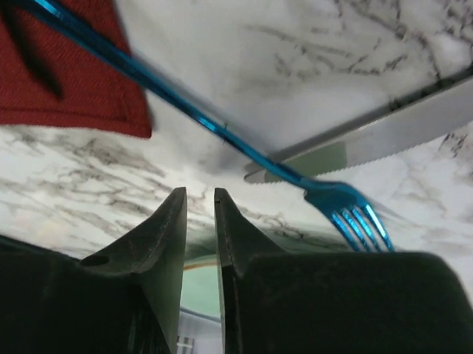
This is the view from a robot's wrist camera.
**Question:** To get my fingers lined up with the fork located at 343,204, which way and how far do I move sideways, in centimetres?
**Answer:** right 6.7 centimetres

